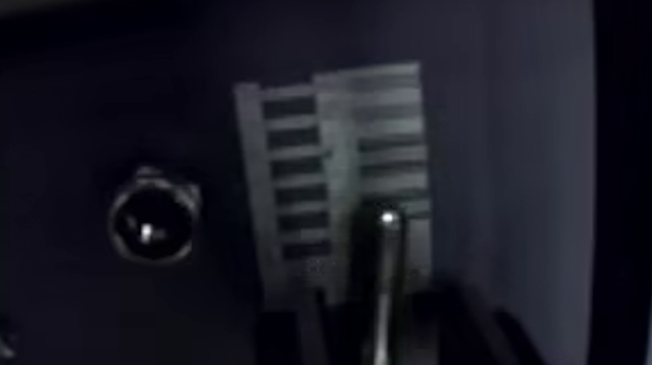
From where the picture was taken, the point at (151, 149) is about 6.6 inches away.
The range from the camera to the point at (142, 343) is 7.3 inches.
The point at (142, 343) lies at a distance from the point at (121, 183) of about 1.5 inches.
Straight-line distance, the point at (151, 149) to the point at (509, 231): 3.0 inches.
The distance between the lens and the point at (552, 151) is 6.9 inches.
